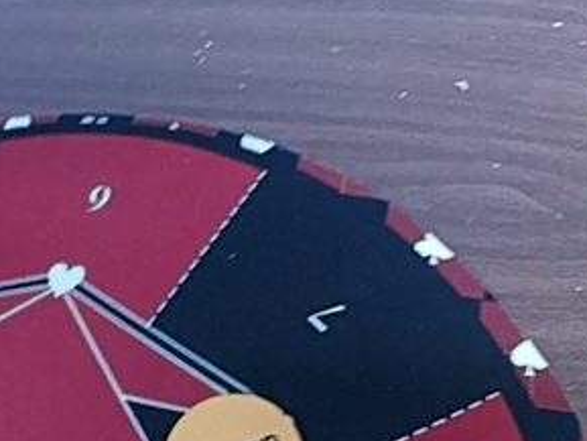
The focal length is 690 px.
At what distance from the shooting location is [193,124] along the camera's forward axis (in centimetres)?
33.0

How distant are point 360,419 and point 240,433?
0.043m

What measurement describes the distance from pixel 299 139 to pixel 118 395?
14.5cm

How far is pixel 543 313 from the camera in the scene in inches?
10.36

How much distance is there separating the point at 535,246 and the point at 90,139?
0.696 feet

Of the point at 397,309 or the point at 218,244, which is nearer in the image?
the point at 397,309

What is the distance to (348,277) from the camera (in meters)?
0.273

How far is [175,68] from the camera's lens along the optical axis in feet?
1.176

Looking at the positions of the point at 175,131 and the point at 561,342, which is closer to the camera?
the point at 561,342

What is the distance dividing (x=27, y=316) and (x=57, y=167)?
0.081 metres

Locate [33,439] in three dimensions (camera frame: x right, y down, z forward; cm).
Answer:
(-9.7, 8.1, 23.6)

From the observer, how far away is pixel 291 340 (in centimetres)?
25.8

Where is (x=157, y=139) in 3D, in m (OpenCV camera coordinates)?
(-0.064, -0.039, 0.323)

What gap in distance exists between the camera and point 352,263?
27.7 centimetres

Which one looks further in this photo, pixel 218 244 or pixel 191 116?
pixel 191 116

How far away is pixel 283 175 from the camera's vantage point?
0.306m

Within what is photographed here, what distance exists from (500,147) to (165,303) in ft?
0.558

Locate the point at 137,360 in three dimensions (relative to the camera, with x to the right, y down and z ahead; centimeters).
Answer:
(-5.9, 5.3, 25.4)

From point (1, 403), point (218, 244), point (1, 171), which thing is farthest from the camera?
point (1, 171)

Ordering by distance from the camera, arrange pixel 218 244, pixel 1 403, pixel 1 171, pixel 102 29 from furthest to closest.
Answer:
pixel 102 29 → pixel 1 171 → pixel 218 244 → pixel 1 403

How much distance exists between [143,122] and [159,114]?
0.011m

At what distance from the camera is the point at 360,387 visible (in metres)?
0.245

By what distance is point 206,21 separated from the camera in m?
0.381
